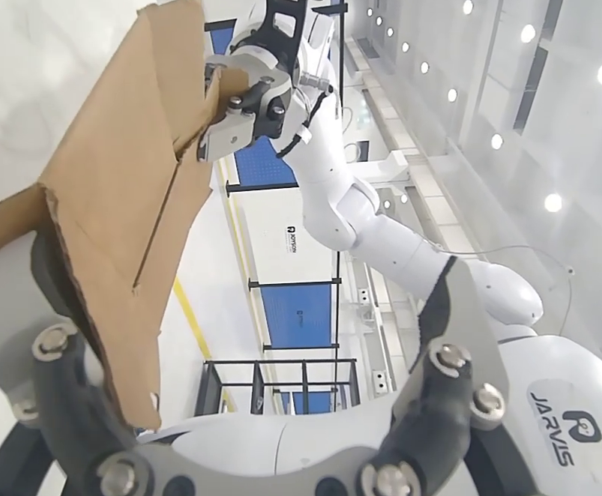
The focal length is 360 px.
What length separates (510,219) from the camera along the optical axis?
4968 millimetres

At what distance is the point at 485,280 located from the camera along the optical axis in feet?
1.86

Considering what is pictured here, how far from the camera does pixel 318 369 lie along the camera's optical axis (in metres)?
4.00

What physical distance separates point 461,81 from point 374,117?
159.3 centimetres

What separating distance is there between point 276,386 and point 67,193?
3.92 metres

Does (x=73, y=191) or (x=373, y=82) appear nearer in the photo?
(x=73, y=191)

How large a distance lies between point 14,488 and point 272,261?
4170 mm

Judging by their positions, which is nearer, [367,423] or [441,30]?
[367,423]

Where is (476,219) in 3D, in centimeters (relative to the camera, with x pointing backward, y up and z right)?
(-544.7, 42.0, 252.9)

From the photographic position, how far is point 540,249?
15.126 feet

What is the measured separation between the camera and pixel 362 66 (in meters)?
6.92

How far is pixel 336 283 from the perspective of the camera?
4171mm

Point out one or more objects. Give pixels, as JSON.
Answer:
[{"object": "carton", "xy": [115, 192]}]

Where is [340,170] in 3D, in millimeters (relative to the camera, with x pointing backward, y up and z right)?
(-503, 107, 54)

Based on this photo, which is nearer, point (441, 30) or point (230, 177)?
point (230, 177)

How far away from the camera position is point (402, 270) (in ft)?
1.97

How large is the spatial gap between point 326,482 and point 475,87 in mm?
6221

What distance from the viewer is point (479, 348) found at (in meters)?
0.09
